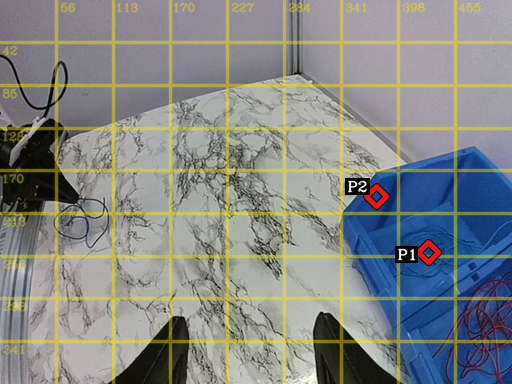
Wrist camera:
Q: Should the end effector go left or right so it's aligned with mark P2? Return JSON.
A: {"value": "right"}
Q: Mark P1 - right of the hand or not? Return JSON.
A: {"value": true}
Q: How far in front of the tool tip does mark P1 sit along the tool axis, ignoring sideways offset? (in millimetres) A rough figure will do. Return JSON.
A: {"value_mm": 194}
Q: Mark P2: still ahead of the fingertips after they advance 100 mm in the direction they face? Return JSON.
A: {"value": true}
